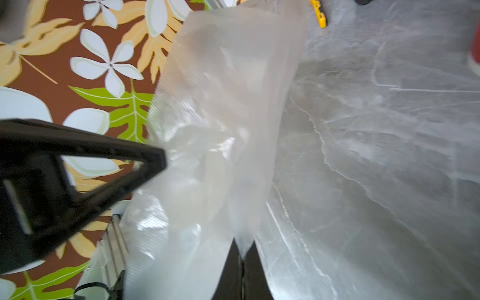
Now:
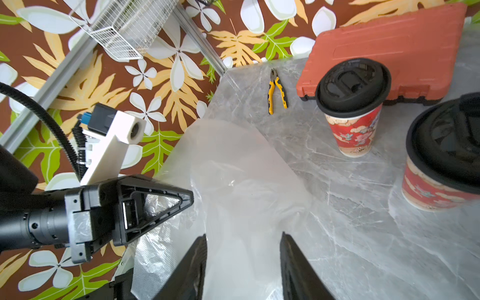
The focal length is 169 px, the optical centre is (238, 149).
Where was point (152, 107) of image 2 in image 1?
[119, 56]
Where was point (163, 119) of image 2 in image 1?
[139, 76]
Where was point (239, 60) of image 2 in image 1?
out of view
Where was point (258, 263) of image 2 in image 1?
out of view
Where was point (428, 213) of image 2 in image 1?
out of view
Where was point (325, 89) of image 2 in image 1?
out of view
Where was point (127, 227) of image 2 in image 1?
moved
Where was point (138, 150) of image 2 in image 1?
[103, 117]
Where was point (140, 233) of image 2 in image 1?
moved
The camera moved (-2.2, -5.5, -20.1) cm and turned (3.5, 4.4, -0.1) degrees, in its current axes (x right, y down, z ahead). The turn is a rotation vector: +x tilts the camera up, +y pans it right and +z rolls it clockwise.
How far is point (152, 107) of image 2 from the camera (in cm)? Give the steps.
Same point in image 1: (119, 56)
Lens distortion: small, but non-square pixels can throw off triangulation
Estimated depth ≈ 63.2 cm
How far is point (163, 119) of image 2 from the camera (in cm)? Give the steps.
Same point in image 1: (139, 76)
Lens distortion: small
With the camera's turn undone = (139, 76) rotated by (-3.5, -4.4, 0.1) degrees = (124, 85)
Shift in x = 124 - 163 = -39 px
Pixels from centre = 124 - 238 = -114 px
Depth = (focal length · move right - pixels from centre · move ahead) / shift = (169 · (-2.2) - (-114) · (-20.1)) / (-39) = (-371.8 - 2291.4) / (-39) = -2663.2 / (-39) = 68.3 cm
